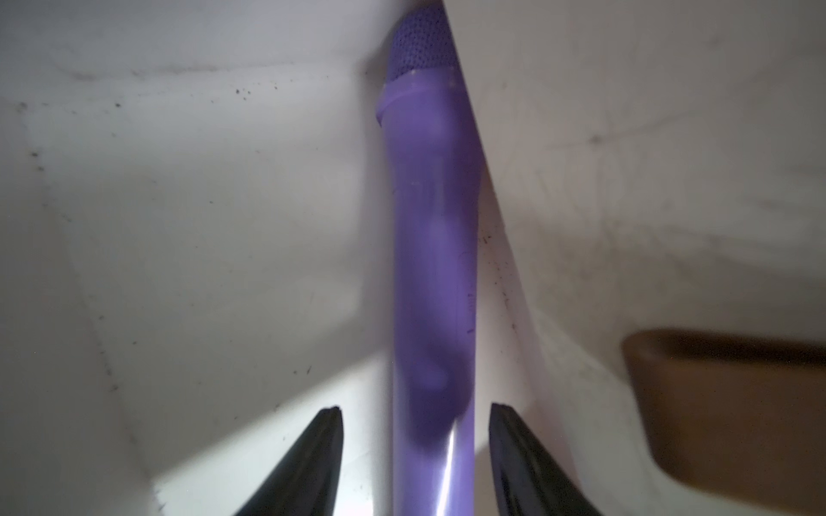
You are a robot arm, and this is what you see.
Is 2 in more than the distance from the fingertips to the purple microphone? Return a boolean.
false
